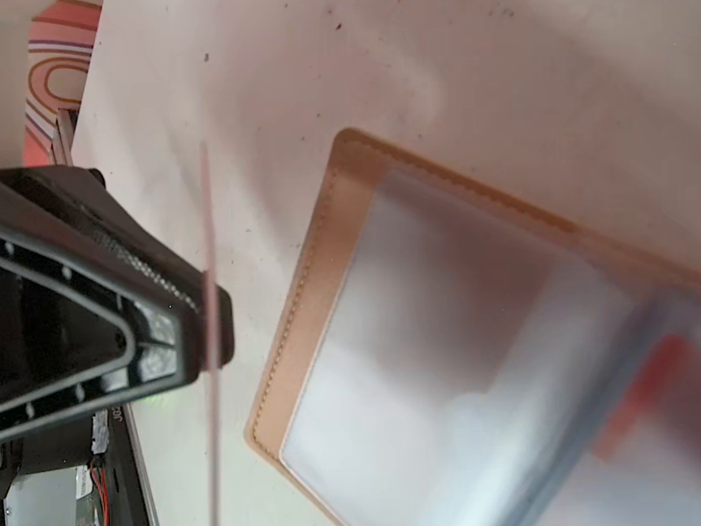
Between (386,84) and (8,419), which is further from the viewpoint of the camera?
(386,84)

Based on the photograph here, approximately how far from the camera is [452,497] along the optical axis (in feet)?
0.507

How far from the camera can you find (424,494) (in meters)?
0.162

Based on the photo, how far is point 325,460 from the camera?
0.651ft

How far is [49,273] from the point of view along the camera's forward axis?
4.49 inches

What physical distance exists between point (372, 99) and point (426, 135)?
27 mm

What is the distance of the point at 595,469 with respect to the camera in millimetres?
126

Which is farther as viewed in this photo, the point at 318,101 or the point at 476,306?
the point at 318,101

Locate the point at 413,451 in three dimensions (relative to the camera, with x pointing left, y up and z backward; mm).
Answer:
(-16, -51, -166)

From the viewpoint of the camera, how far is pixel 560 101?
0.459 feet

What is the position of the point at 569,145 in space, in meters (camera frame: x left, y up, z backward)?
(-0.047, 0.025, -0.138)

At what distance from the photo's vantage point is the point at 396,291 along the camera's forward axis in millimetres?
174

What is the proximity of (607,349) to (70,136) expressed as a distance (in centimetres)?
51.5

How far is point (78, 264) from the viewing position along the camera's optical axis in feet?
0.361

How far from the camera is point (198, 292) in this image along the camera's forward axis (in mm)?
113

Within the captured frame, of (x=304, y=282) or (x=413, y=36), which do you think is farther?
(x=304, y=282)

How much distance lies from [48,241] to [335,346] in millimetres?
109

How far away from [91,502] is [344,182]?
319 mm

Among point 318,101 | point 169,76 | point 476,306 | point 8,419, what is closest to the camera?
point 8,419

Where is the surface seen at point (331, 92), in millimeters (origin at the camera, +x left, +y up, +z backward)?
(9, 57, -199)

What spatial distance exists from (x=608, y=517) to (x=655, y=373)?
0.029 m

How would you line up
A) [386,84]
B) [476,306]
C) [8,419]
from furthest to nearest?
1. [386,84]
2. [476,306]
3. [8,419]

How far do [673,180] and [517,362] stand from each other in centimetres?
4.7
